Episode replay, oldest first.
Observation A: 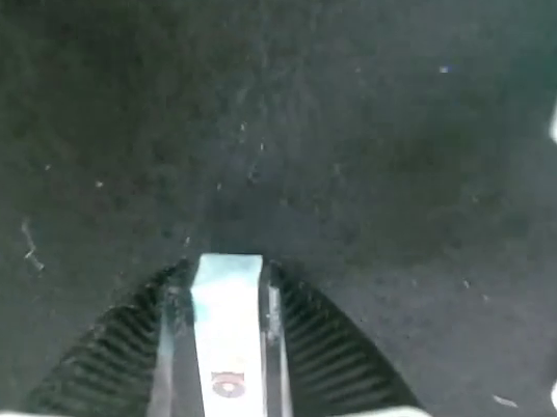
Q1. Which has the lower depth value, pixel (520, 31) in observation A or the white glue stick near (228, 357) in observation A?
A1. pixel (520, 31) in observation A

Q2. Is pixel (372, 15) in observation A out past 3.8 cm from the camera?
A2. Yes.

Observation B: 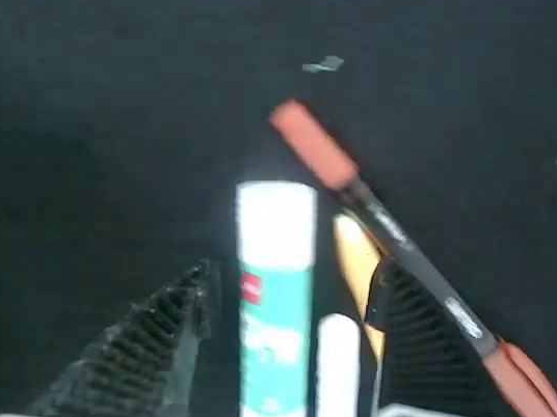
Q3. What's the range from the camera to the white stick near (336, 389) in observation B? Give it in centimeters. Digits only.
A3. 16

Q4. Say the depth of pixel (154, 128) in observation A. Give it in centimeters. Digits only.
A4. 11

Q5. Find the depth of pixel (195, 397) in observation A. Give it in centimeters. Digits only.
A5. 17

